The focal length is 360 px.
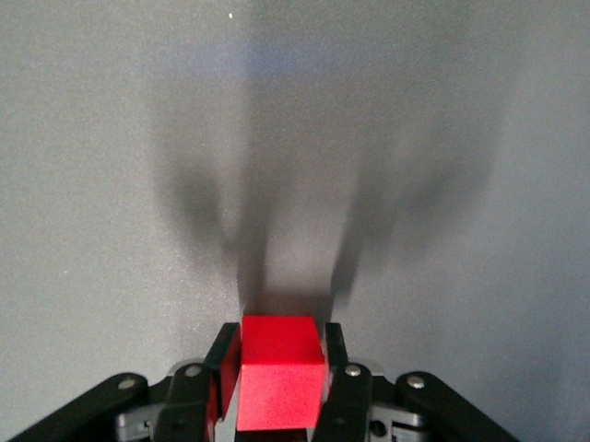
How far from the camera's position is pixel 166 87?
0.425 ft

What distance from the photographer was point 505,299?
0.577ft

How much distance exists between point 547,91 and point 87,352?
23.1cm

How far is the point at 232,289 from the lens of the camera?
0.16 meters

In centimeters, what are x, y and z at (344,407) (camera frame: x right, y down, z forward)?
(1.2, 4.8, 9.1)

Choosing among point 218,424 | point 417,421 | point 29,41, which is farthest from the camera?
point 218,424

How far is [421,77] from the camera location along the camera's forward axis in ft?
0.45

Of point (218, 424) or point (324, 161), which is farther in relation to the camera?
point (218, 424)

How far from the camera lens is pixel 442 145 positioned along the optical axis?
0.15 metres

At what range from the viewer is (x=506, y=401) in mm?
202

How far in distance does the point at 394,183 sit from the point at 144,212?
0.341 ft

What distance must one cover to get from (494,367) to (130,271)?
192mm

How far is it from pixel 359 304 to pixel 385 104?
91 mm

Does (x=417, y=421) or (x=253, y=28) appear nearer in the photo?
(x=417, y=421)

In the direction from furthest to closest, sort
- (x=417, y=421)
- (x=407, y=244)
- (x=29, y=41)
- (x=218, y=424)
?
(x=218, y=424)
(x=407, y=244)
(x=29, y=41)
(x=417, y=421)

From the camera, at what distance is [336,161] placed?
0.14 m

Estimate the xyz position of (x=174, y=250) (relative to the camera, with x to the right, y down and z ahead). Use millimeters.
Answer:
(-52, 12, 152)

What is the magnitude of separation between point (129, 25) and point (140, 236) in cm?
7.9

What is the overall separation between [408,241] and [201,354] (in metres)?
0.11

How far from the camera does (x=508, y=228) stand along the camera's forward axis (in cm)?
16.2

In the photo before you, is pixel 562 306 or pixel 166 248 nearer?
pixel 166 248

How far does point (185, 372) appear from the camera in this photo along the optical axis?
0.12 metres

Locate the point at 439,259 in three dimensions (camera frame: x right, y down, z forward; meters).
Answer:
(0.066, 0.017, 0.165)
